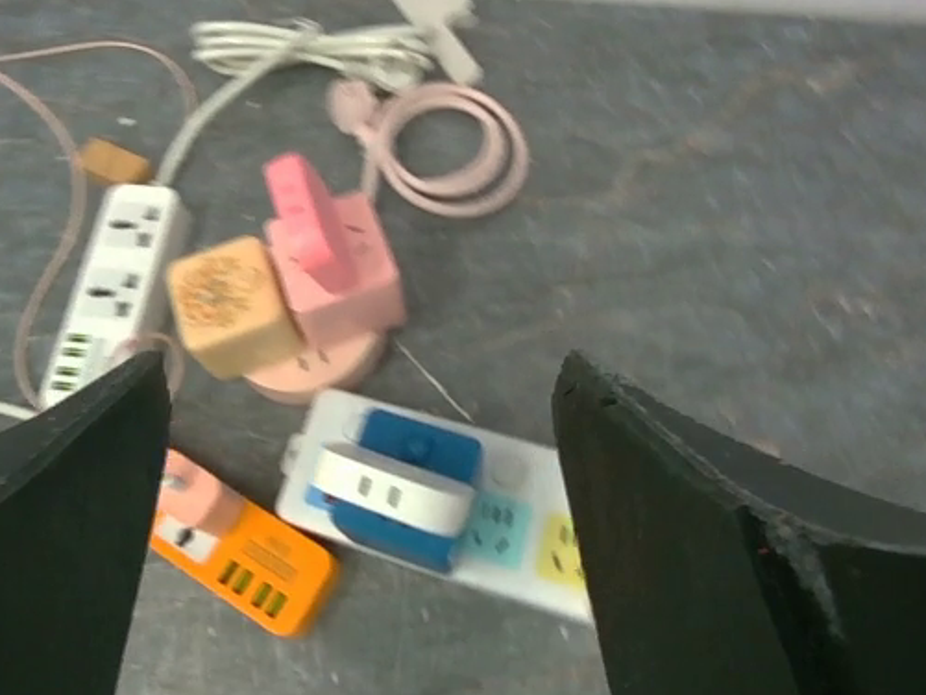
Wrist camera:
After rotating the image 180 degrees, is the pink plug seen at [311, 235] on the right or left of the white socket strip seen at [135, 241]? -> left
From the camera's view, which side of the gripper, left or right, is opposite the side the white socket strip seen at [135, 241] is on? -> right
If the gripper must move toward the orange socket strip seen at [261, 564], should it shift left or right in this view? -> left
